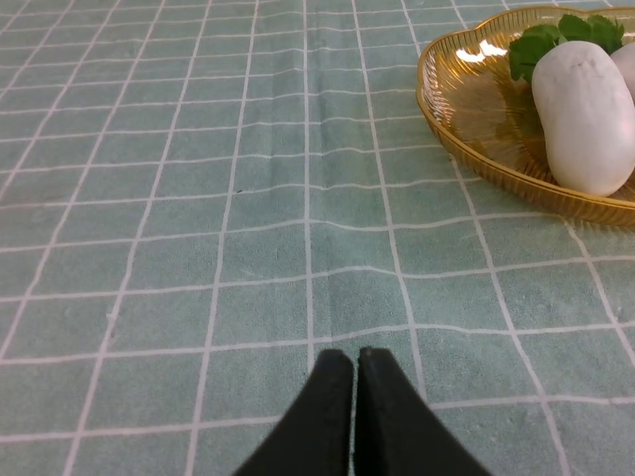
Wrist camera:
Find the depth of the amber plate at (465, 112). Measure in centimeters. Maybe 40.6 centimeters.
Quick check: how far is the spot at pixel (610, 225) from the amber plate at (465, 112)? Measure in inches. My estimate is 5.4 inches.
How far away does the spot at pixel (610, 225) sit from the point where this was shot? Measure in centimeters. Approximately 30.4 centimeters.
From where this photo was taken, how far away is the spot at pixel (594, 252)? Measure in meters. Somewhere near 0.299 meters.
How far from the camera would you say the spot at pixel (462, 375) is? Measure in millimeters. 249 millimeters, roughly.
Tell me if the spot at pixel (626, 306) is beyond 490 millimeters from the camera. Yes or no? No.
